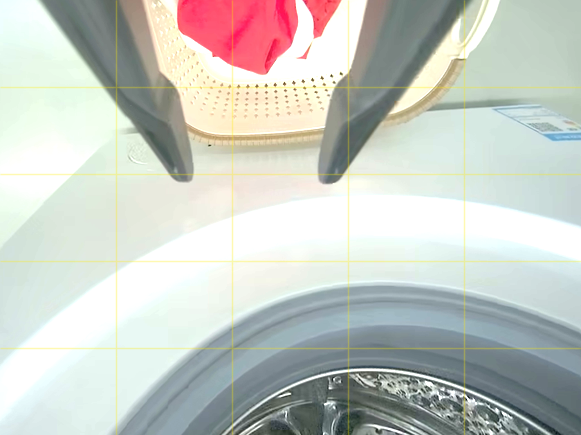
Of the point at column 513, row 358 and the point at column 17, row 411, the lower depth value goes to the point at column 17, row 411.
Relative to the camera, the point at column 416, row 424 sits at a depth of twenty centimetres.
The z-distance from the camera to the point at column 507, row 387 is twenty-three centimetres.
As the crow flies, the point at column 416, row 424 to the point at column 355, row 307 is eight centimetres.
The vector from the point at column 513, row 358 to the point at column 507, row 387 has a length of two centimetres.
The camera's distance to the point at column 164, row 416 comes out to nineteen centimetres.
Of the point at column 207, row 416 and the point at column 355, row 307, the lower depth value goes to the point at column 207, row 416.
